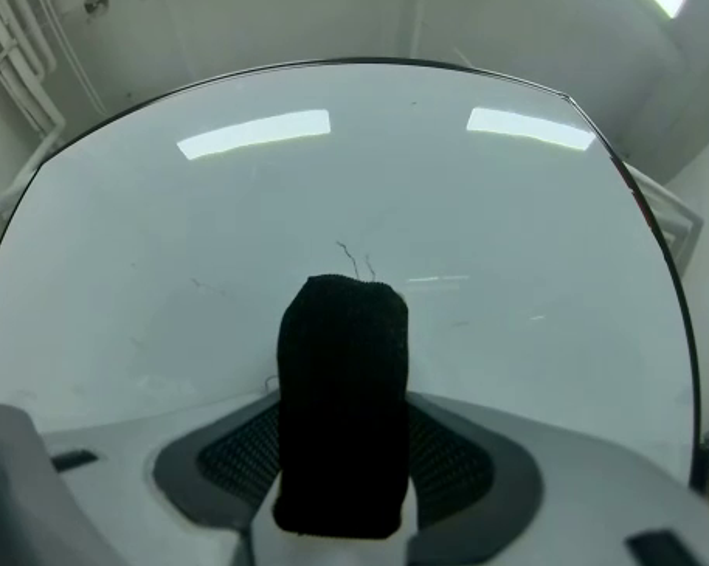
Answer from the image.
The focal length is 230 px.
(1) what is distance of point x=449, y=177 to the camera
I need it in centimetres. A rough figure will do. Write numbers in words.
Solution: Nineteen centimetres.
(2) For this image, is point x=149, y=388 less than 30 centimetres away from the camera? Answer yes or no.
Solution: Yes.
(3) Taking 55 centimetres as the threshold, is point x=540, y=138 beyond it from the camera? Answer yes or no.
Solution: No.
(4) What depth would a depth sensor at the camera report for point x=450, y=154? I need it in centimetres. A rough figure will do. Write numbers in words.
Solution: Twenty centimetres.
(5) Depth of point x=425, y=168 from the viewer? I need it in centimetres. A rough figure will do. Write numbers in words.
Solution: Nineteen centimetres.
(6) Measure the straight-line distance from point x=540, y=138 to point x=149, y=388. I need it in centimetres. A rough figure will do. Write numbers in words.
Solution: Forty-seven centimetres.
